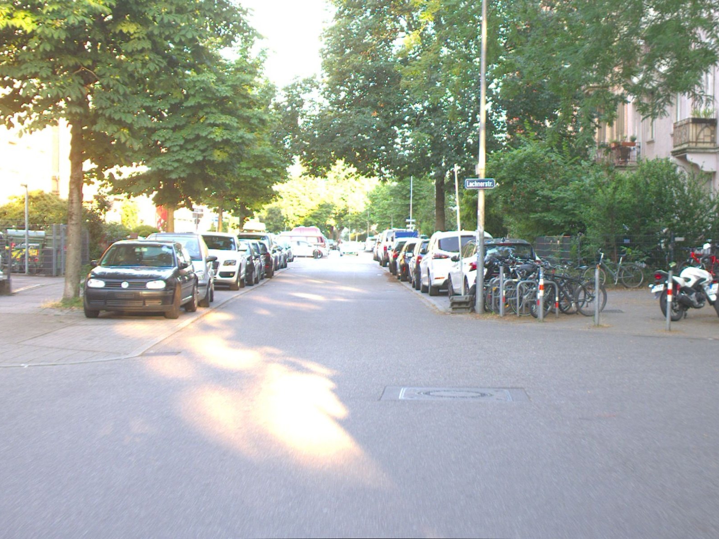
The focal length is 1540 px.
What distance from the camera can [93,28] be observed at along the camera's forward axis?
95.5 ft

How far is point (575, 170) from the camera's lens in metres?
48.5

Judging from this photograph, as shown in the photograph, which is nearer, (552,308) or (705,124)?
(552,308)

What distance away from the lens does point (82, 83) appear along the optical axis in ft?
94.3

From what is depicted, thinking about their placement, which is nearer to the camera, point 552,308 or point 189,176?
point 552,308

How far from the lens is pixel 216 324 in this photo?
2615cm

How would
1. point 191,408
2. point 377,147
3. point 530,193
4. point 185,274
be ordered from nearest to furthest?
point 191,408 < point 185,274 < point 530,193 < point 377,147

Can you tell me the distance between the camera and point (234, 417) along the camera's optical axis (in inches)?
474

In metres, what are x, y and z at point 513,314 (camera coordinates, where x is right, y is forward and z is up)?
(2.93, 29.22, -0.84)

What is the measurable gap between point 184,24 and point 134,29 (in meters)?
0.97

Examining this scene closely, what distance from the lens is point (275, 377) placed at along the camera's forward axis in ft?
50.5

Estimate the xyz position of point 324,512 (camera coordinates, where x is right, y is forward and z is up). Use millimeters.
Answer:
(-186, 8234, -1293)

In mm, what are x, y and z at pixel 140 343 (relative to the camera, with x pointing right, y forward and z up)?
(-3082, 21706, -1041)

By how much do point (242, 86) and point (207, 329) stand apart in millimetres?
22253

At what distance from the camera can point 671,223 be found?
42.1 m

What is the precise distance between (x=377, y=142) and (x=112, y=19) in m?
26.8

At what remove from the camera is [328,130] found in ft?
189

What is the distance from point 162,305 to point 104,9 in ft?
17.9

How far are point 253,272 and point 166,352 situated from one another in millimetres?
24484

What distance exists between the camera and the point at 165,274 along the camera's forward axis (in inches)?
1101

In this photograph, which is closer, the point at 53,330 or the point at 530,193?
the point at 53,330

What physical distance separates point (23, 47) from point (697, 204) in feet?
70.9

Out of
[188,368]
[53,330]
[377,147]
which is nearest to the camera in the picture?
[188,368]
